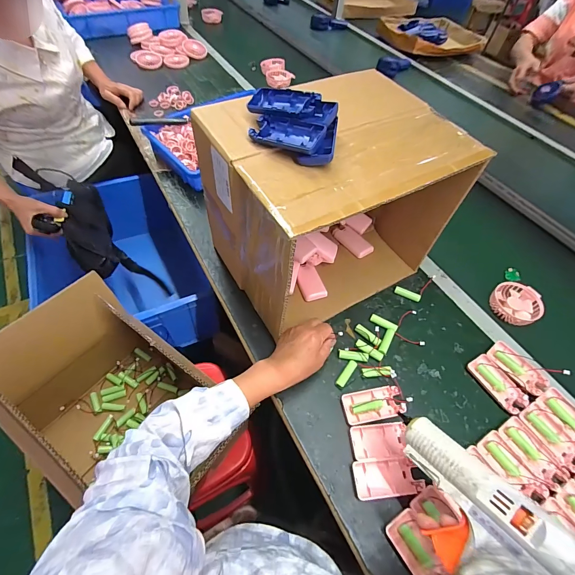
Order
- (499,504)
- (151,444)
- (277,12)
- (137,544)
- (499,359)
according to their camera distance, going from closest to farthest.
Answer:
(137,544)
(499,504)
(151,444)
(499,359)
(277,12)

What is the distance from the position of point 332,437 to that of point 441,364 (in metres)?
0.231

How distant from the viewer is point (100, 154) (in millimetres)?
960

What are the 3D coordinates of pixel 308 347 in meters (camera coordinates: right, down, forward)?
(0.032, 0.090, 0.473)

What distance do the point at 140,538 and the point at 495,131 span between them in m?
1.500

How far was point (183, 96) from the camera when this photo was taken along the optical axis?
0.970 m

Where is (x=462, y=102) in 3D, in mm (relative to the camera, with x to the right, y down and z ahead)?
(681, -719, 1232)

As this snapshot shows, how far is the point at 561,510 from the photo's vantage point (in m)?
0.427

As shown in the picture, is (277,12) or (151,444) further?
(277,12)

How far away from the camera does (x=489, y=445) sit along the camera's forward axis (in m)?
0.465

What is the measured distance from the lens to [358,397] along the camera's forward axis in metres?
0.495

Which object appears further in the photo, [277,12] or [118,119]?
[277,12]

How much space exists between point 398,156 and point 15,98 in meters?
0.871

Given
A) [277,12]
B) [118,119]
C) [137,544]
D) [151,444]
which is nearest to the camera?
[137,544]

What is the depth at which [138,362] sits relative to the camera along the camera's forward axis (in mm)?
751

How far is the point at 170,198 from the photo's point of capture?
74.5 centimetres

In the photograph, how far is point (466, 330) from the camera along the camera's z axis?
58.7cm

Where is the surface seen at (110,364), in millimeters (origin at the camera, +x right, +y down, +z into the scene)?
(-408, 178, 726)

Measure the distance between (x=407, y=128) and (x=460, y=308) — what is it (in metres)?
0.357

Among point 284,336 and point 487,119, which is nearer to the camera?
point 284,336

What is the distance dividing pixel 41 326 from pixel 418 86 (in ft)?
4.855

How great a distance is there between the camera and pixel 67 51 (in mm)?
818

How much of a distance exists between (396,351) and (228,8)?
1.937 m
